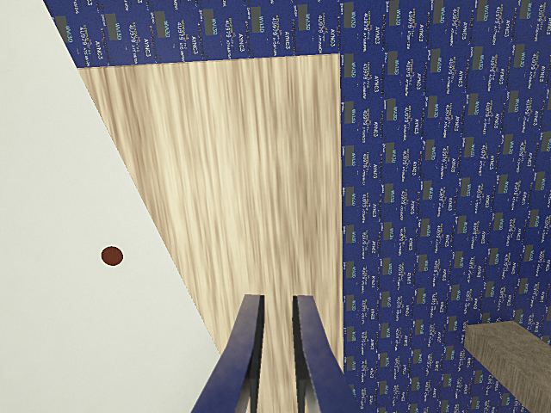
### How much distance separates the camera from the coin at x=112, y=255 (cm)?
~29.3 centimetres

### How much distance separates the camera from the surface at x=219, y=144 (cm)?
~27.6 centimetres

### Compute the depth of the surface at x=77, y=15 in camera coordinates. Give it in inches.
~32.4 inches

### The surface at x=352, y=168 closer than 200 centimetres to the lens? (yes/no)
Yes

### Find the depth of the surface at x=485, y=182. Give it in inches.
~40.4 inches

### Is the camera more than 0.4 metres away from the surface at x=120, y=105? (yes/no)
No

